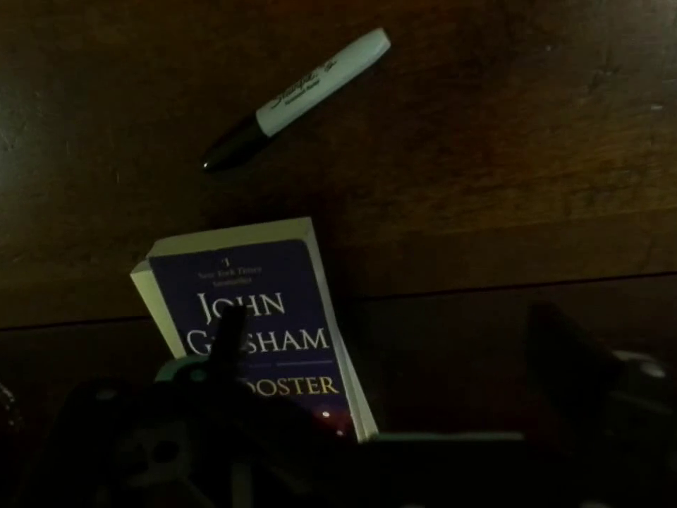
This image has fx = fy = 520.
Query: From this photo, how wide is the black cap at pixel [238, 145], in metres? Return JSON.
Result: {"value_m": 0.021}
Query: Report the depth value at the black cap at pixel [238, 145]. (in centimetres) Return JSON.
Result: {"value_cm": 32.4}
